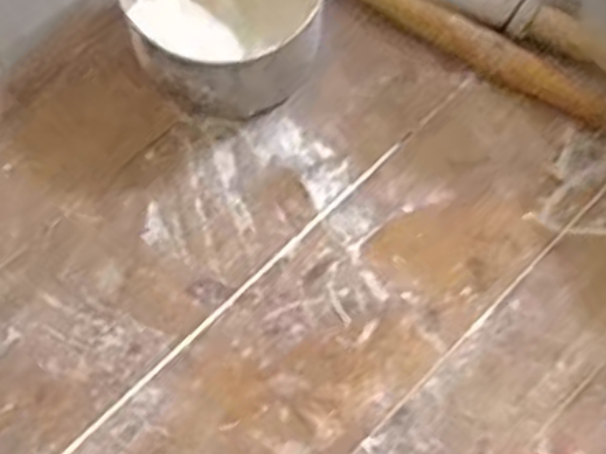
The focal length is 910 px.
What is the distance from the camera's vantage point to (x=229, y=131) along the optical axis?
69.1 centimetres

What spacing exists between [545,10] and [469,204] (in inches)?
6.21

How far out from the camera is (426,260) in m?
0.642

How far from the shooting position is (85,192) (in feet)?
2.190

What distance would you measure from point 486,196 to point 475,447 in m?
0.180

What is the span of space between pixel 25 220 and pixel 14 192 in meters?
0.024

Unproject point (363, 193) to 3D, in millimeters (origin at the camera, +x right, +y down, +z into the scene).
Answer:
(44, -24, 668)

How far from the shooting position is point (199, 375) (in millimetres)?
614

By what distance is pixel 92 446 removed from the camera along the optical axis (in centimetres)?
59.7

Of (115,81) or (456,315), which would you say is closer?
(456,315)

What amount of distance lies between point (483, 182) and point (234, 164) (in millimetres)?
183

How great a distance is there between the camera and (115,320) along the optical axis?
2.074ft

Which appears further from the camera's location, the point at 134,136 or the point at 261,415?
the point at 134,136

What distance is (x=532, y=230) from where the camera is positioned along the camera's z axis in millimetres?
646

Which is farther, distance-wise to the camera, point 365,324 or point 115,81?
point 115,81

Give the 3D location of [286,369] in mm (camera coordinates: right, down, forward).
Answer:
(-11, 97, 615)

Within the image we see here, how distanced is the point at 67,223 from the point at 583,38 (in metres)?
0.400

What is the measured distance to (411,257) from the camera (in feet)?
2.109

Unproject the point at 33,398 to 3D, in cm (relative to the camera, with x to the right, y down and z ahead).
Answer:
(-18.0, 11.5, 61.4)

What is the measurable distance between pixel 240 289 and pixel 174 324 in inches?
2.02

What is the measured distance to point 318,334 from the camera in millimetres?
623
